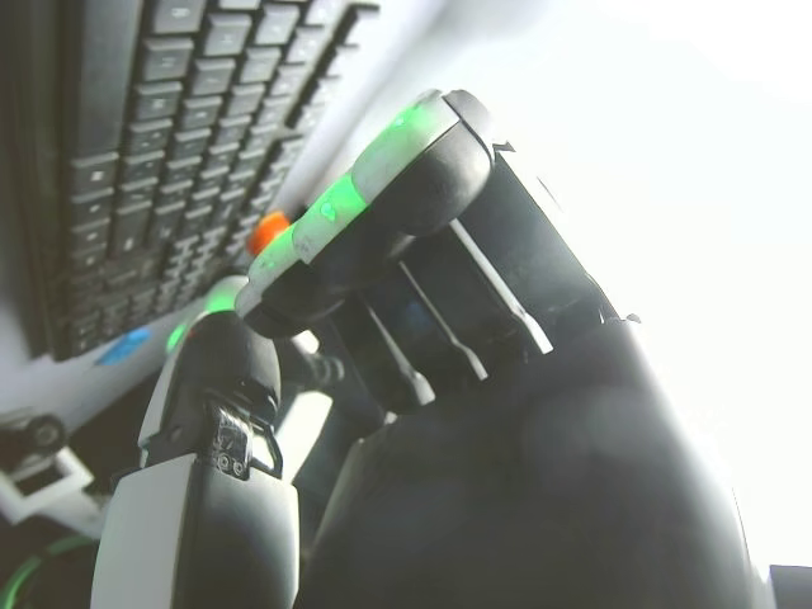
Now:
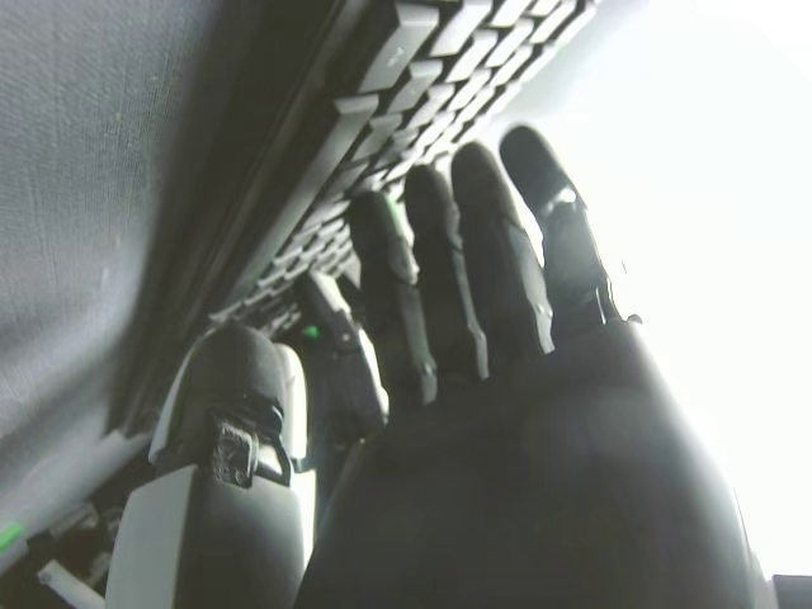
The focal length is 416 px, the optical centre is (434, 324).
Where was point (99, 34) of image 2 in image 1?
out of view
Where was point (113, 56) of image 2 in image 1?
out of view
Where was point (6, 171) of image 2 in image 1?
out of view
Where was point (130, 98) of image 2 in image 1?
out of view
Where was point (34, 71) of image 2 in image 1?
out of view
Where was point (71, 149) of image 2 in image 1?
out of view
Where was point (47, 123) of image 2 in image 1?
out of view
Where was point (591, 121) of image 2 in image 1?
[578, 42]
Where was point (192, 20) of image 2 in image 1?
out of view
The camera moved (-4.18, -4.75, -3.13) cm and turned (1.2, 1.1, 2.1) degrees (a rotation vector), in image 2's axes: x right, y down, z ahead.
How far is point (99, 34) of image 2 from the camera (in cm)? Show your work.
Same point in image 1: out of view, so can't triangulate
Depth ~ 5.8 cm
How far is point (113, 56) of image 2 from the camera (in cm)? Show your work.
Same point in image 1: out of view, so can't triangulate
Depth ~ 6.3 cm
